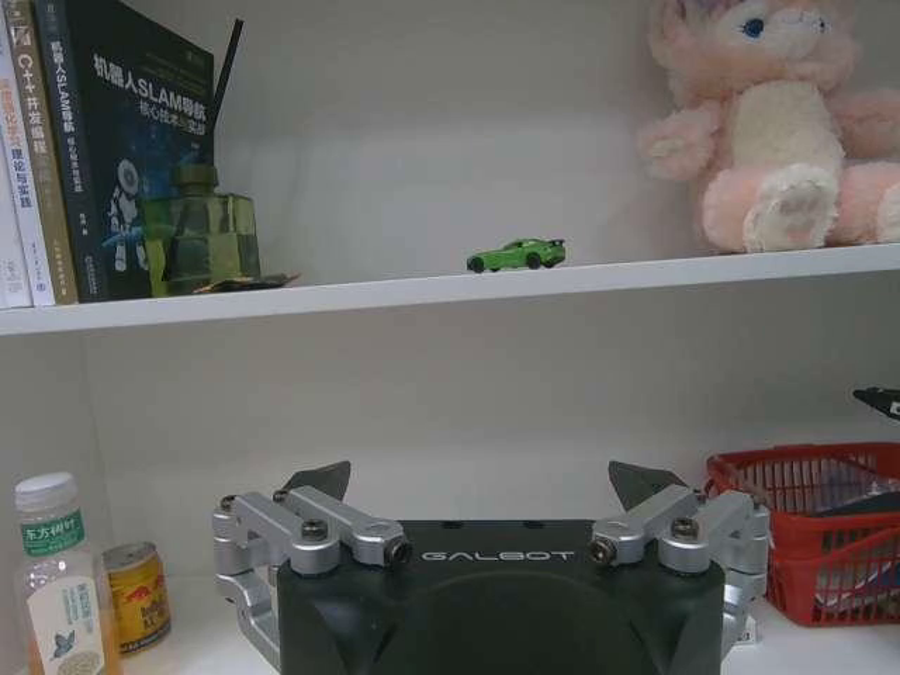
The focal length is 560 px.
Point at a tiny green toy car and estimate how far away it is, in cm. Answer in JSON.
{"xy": [532, 253], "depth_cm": 43.2}
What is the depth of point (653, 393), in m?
0.65
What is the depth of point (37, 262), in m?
0.45
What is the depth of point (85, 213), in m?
0.44
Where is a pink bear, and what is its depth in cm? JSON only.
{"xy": [764, 139], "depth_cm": 47.6}
